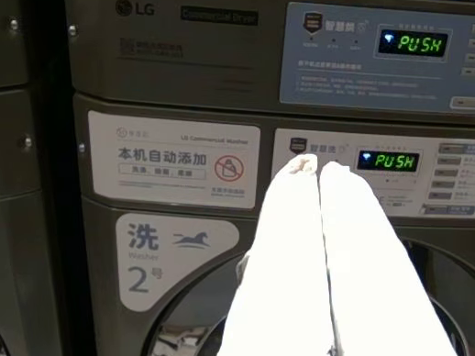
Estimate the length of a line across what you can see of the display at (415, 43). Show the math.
Actual size ≈ 6.7 cm
Edges: (380, 41), (446, 45)
Apparent size = √((446 − 380)² + (45 − 41)²) = 66 px
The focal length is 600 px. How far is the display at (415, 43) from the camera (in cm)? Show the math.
Distance from the camera = focal length × actual size / apparent size = 600 × 6.7 / 66 = 60.9 cm
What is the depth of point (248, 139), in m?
0.649
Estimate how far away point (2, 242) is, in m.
0.733
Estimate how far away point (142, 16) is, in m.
0.581
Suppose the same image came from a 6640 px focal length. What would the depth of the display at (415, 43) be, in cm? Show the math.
Distance from the camera = focal length × actual size / apparent size = 6640 × 6.7 / 66 = 674.1 cm
